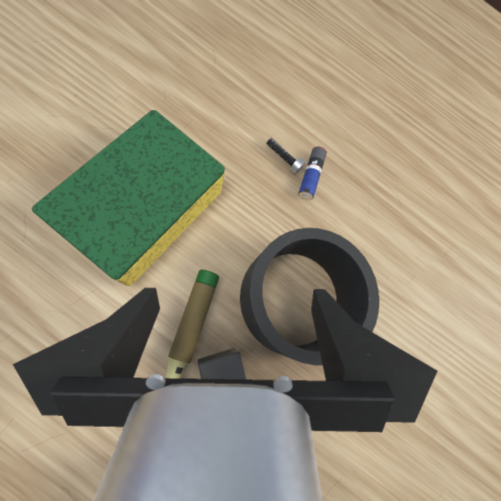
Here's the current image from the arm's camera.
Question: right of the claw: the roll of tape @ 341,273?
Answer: Yes.

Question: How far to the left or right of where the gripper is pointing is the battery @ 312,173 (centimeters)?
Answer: 5.9 cm right.

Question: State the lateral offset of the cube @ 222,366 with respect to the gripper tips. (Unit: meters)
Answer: About 0.012 m left.

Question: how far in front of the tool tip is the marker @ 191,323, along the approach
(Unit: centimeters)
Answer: The marker @ 191,323 is 5.0 cm ahead.

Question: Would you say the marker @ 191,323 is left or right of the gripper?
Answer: That's left.

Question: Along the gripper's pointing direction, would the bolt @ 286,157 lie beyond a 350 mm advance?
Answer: No.

